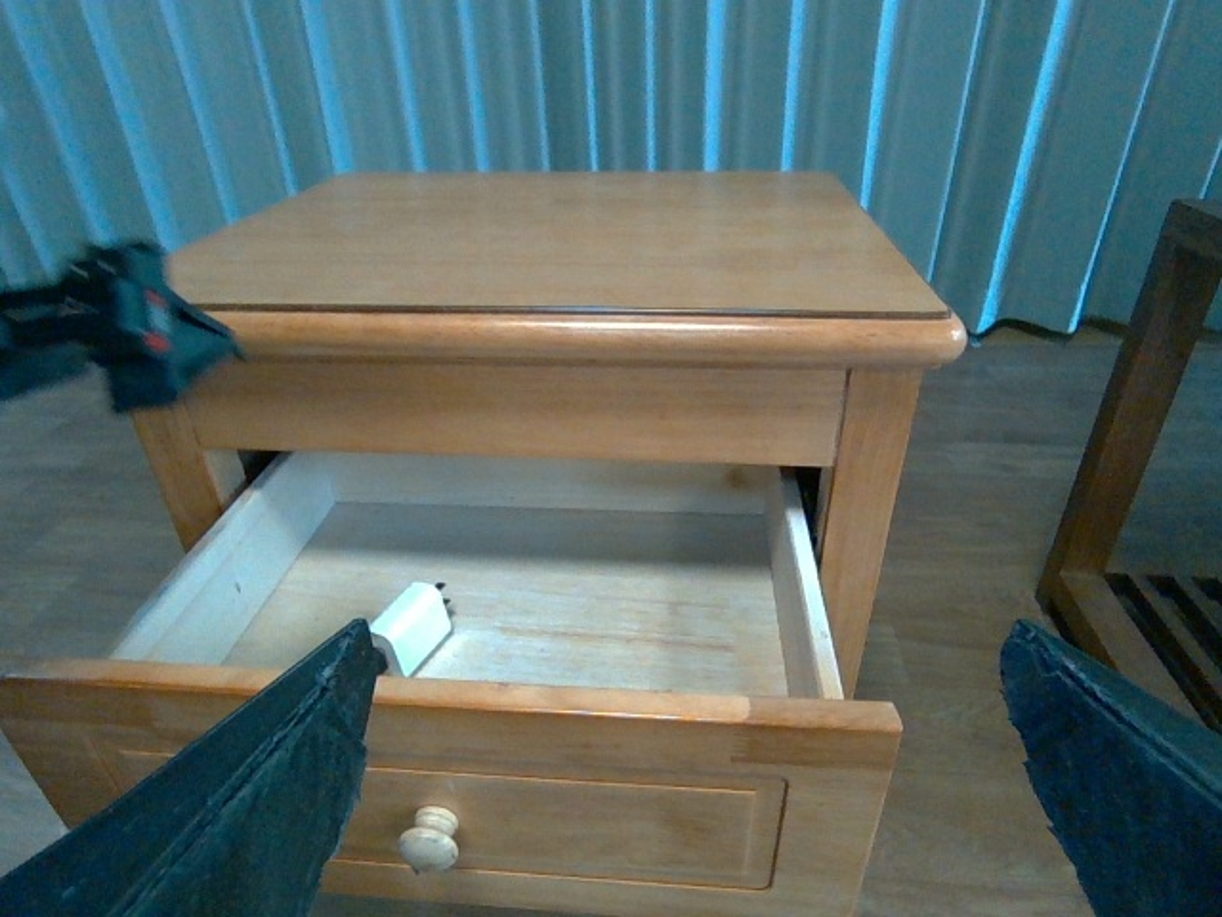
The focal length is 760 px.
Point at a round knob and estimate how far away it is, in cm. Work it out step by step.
Location: (426, 845)
Opposite edges: (400, 839), (453, 839)
Apparent span = 453 - 400 = 53 px
Actual span: about 2.1 cm
Distance = focal length * actual span / apparent span = 760 * 2.1 / 53 = 30.1 cm
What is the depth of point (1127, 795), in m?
0.077
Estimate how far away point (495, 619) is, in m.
0.471
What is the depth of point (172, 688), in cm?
29.5
